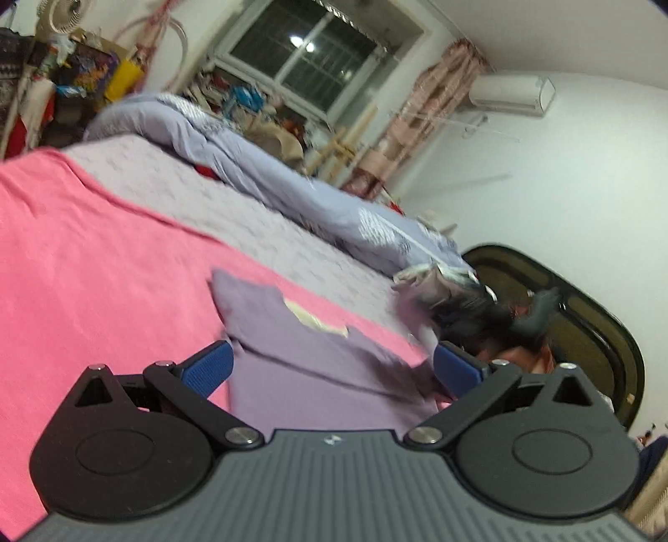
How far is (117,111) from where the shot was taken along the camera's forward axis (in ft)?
2.425

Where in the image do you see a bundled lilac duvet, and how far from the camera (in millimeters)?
[292, 179], 1095 millimeters

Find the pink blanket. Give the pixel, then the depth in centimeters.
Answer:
(92, 267), 26.1 centimeters

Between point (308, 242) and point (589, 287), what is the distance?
1.431 meters

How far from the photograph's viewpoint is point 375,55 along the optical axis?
2808mm

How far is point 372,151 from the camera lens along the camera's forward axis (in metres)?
2.395

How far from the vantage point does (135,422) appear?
0.055 meters

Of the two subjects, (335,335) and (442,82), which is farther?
(442,82)

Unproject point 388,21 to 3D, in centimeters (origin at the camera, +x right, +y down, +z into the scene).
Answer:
(52.7, -246.4, 233.2)

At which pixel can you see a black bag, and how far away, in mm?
[467,309], 351 mm

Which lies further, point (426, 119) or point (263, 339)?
point (426, 119)

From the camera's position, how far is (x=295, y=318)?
1.563ft

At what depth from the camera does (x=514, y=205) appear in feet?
5.981

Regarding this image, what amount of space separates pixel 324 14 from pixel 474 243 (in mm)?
2779

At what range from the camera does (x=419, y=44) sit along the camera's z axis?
2211 millimetres

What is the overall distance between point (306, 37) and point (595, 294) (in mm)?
3327

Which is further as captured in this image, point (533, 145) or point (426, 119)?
point (426, 119)

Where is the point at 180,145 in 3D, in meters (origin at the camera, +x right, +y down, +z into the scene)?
(-0.502, -0.406, 0.864)

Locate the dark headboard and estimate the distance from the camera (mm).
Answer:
[593,333], 1050 mm

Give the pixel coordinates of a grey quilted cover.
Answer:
(250, 216)

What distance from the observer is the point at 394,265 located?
1319mm

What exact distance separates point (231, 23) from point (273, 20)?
1.737ft
